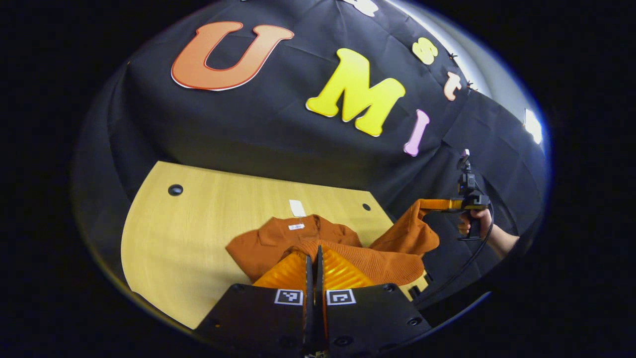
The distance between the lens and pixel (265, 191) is 62.1 cm.
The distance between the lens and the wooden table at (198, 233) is 32.9 cm.
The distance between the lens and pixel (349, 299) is 5.7 cm.
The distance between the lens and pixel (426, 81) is 46.3 cm.
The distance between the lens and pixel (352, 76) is 40.0 cm.
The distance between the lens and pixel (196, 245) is 29.4 cm.
